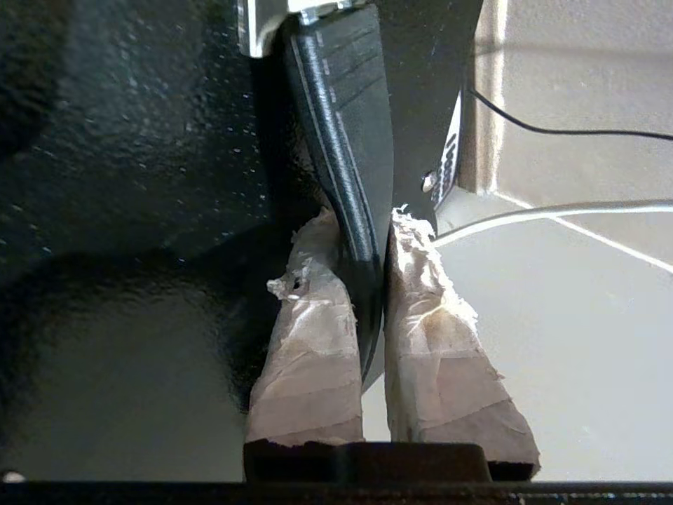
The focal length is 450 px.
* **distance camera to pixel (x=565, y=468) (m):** 0.412
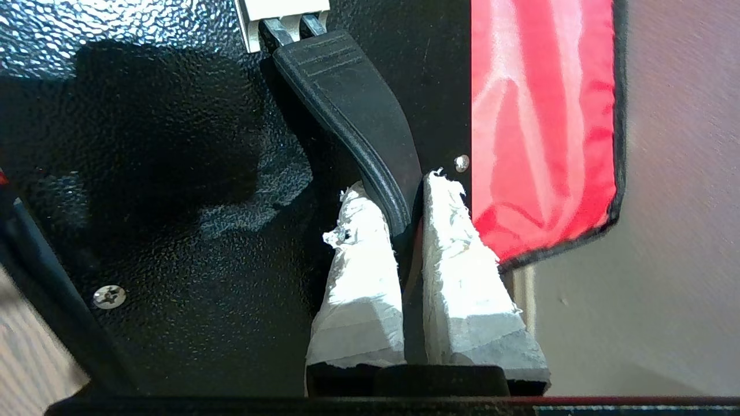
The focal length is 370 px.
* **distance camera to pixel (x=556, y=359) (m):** 0.438
